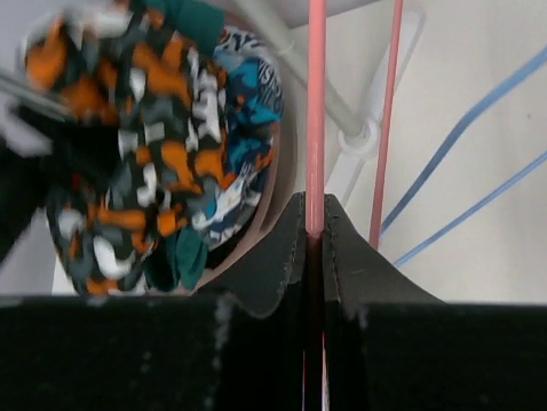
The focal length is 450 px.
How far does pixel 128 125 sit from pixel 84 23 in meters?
0.095

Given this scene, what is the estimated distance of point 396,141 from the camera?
603mm

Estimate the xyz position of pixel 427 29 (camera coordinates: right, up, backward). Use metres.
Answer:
(0.232, 0.269, -0.631)

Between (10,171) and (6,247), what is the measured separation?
64 millimetres

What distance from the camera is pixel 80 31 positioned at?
39.0 cm

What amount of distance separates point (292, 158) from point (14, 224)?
383 mm

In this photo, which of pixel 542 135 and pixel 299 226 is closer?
pixel 299 226

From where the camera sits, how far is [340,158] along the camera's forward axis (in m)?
0.613

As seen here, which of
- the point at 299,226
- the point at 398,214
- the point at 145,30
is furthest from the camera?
the point at 398,214

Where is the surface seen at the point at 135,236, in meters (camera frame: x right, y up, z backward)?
(-0.131, -0.027, -0.434)

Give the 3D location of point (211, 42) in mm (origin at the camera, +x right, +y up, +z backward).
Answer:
(-71, 189, -503)

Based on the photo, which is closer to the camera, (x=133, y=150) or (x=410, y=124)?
(x=133, y=150)

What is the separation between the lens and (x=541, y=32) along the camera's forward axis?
543mm

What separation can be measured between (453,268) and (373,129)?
213 mm

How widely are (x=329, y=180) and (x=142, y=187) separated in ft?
0.891

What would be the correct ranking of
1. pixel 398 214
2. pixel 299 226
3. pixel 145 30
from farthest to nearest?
pixel 398 214
pixel 145 30
pixel 299 226

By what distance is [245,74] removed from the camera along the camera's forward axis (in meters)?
0.498

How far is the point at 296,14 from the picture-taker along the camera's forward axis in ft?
2.001

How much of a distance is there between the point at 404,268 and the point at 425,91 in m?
0.254

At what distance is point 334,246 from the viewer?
9.6 centimetres

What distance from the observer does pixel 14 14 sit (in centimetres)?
60.2

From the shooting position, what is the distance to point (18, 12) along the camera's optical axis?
23.53 inches

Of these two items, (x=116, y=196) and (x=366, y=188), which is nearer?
(x=116, y=196)
